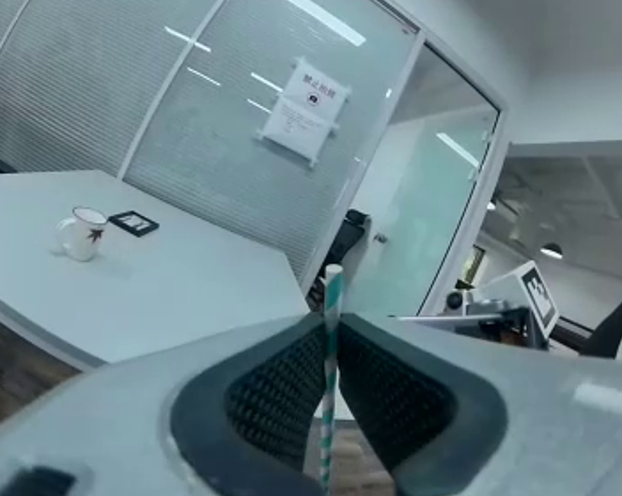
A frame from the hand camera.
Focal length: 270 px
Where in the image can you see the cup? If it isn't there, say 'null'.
(x=85, y=238)

